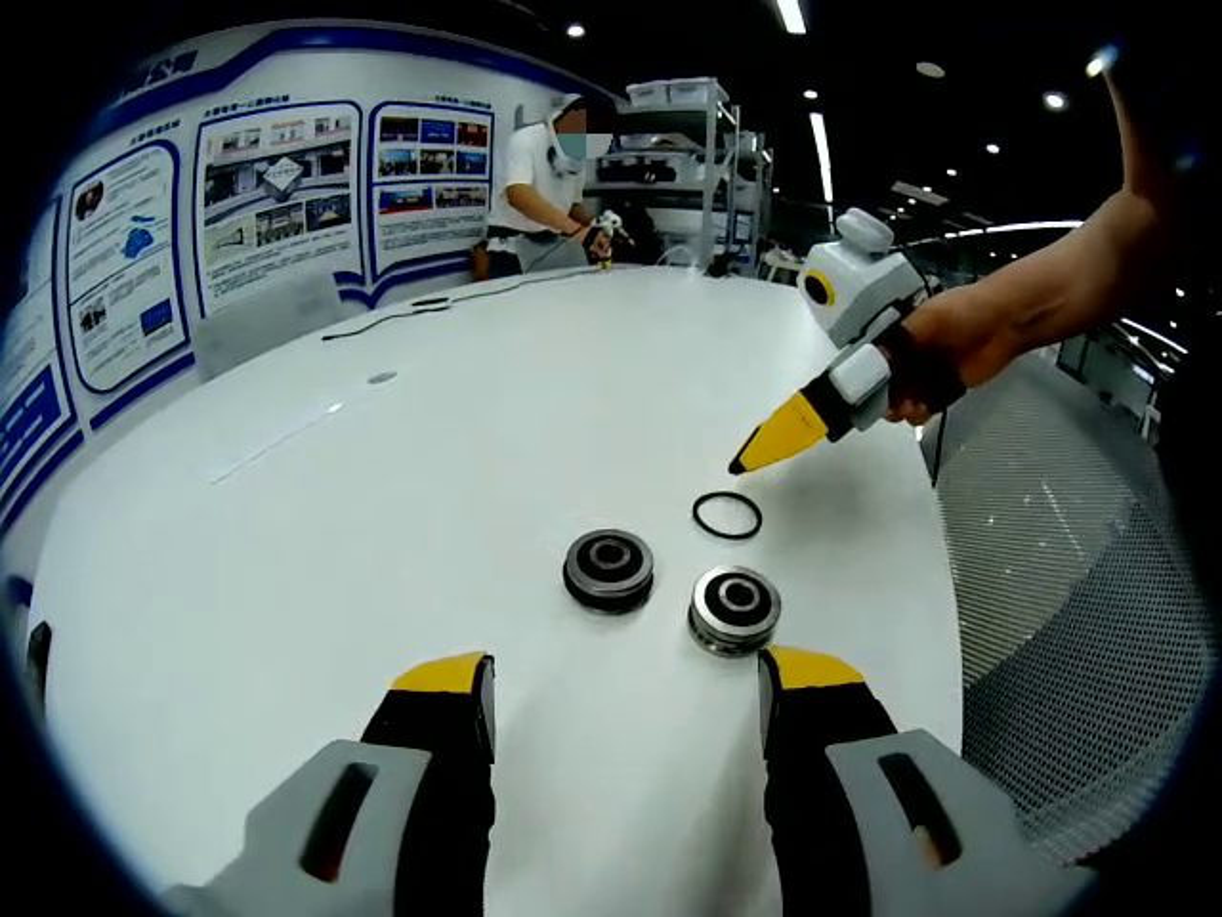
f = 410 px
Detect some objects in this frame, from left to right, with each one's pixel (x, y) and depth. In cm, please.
1. round metal bearing: [604, 570]; 18.1 cm
2. black rubber ring: [613, 604]; 17.9 cm
3. round metal bearing: [734, 610]; 16.2 cm

